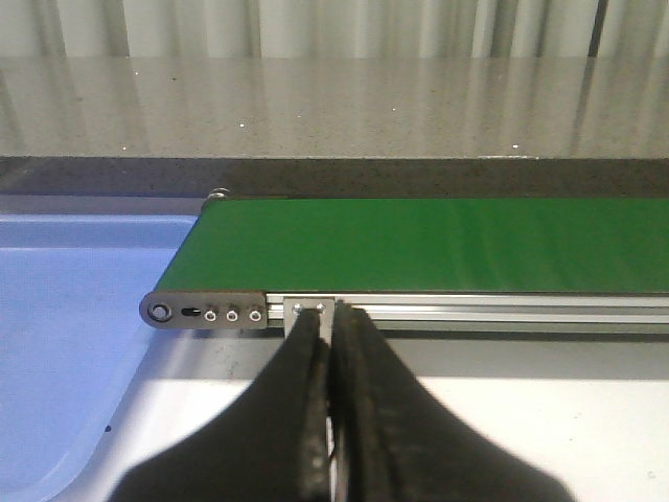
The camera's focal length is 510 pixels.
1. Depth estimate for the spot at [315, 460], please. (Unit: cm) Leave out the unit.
6.7
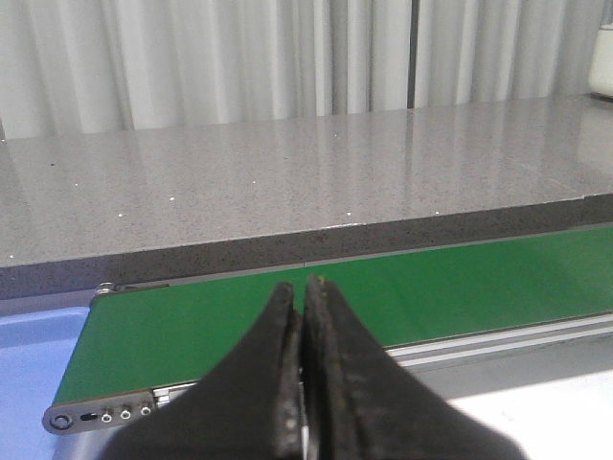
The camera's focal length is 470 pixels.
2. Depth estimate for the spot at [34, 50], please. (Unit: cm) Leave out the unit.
102.5
